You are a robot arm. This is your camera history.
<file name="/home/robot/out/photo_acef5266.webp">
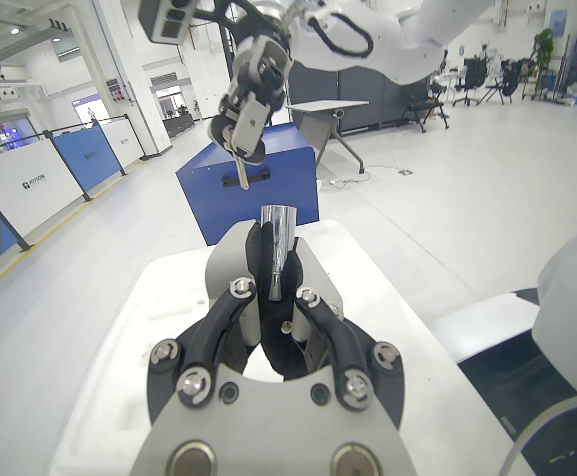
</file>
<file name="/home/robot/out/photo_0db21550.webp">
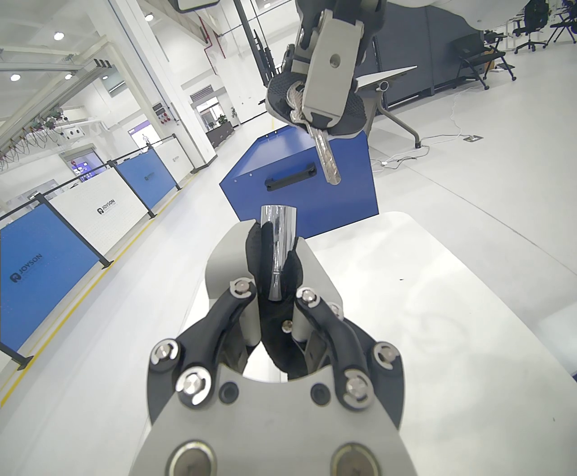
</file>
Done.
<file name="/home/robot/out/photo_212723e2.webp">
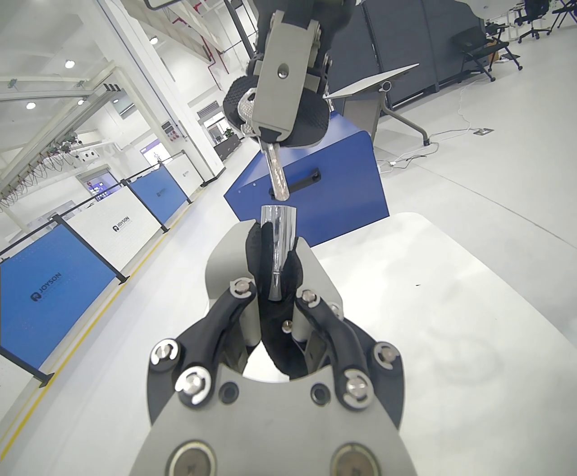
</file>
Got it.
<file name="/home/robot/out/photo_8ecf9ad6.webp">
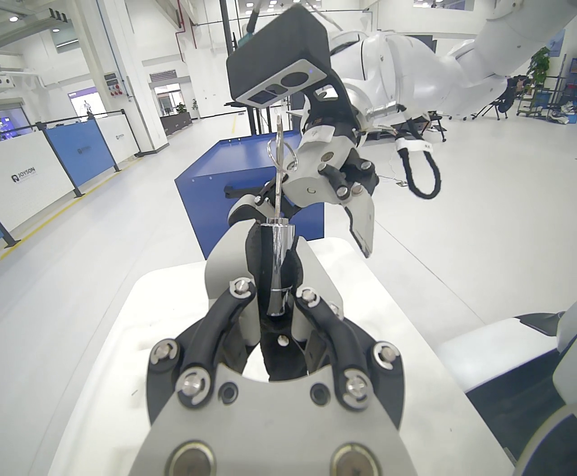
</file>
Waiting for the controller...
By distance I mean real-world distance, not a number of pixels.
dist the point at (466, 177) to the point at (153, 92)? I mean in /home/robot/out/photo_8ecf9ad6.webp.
7.35 m

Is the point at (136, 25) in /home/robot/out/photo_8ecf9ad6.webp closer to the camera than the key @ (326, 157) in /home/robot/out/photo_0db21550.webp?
No

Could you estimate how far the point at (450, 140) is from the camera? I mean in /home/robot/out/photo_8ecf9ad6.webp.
3.55 m

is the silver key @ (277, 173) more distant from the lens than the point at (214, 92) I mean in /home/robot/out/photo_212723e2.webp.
No

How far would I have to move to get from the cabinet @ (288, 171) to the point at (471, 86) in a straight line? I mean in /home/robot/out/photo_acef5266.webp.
6.31 m

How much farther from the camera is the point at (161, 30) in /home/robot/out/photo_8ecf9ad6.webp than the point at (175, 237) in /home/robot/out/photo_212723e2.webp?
1.45 m

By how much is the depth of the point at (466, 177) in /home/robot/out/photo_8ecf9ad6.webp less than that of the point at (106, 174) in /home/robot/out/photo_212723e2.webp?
2.94 m

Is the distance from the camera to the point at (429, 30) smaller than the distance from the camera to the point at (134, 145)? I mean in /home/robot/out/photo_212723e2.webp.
Yes

